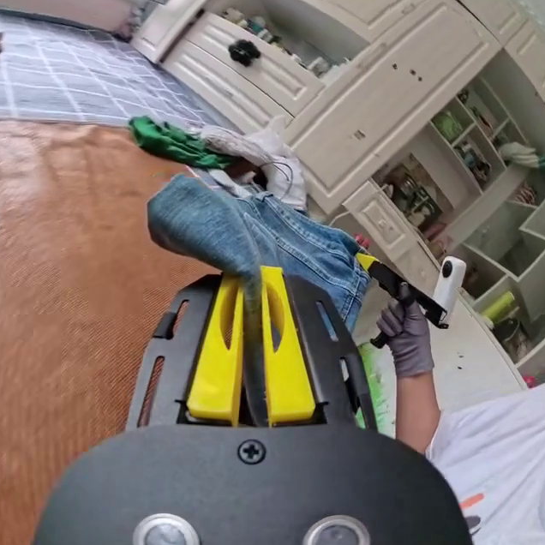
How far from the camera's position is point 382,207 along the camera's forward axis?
178.8 centimetres

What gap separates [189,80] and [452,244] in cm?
319.7

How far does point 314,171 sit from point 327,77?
87.6cm

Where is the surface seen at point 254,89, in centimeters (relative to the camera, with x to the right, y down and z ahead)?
(-12.7, -157.8, 172.7)

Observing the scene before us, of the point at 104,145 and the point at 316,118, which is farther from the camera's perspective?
the point at 316,118

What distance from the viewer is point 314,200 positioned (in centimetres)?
193.0

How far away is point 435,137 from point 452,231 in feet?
3.50

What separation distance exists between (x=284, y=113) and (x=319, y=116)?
287 millimetres

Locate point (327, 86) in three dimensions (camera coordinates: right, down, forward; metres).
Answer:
(0.478, -1.508, 1.595)

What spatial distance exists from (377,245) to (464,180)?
5.587ft

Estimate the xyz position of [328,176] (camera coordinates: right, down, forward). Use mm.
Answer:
(465, -772, 1851)

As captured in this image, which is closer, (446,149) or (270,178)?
(270,178)

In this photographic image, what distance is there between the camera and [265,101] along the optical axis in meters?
1.75

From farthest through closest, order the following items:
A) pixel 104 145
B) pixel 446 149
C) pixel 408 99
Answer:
pixel 446 149, pixel 408 99, pixel 104 145

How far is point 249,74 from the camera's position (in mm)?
1682

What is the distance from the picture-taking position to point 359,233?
1892 mm

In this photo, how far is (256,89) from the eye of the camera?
172.4cm

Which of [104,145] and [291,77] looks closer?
[104,145]

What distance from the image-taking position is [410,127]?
1.55m

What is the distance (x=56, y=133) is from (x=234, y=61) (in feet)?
6.37

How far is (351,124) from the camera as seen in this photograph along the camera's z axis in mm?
1666

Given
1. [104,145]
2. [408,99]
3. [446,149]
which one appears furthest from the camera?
[446,149]

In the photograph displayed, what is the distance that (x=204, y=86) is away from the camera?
1.79 m
